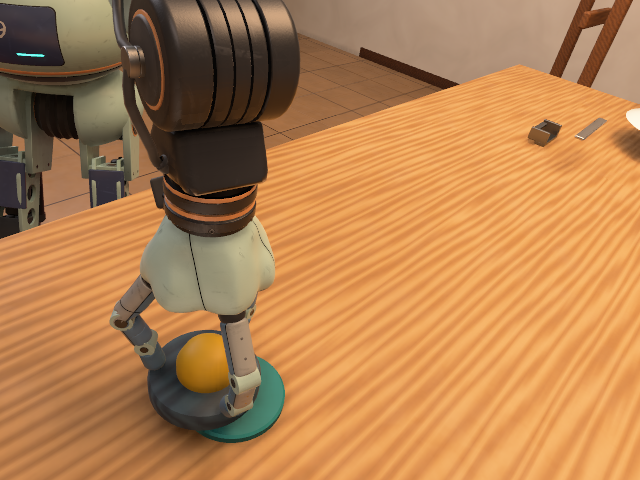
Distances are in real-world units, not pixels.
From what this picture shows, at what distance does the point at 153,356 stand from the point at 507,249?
1.660ft

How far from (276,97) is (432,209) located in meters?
0.53

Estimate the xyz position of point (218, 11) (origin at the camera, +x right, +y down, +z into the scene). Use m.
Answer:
(-0.049, -0.111, 0.235)

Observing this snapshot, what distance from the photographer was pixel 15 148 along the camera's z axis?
99.2 centimetres

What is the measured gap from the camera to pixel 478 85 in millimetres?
1331

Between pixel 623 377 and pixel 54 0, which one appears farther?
pixel 54 0

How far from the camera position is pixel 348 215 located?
700 mm

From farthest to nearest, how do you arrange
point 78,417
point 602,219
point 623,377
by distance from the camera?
point 602,219, point 623,377, point 78,417

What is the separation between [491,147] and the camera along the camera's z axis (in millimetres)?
988

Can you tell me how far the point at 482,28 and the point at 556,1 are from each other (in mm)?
490

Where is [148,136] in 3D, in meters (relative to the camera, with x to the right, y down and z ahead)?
(-0.093, -0.056, 0.264)

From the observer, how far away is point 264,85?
255 mm

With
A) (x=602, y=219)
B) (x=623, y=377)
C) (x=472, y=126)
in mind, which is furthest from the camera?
(x=472, y=126)

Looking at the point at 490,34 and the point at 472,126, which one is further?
the point at 490,34

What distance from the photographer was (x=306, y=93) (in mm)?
3203

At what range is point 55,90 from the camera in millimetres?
857

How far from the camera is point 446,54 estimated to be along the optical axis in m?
3.61

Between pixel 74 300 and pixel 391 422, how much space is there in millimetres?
335

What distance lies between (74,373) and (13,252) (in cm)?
19.4

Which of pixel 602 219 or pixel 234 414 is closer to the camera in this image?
pixel 234 414

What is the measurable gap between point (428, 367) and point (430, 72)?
11.910 ft

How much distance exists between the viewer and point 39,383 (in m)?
0.41

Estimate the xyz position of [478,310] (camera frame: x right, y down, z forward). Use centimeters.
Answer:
(18.8, 8.4, 57.5)
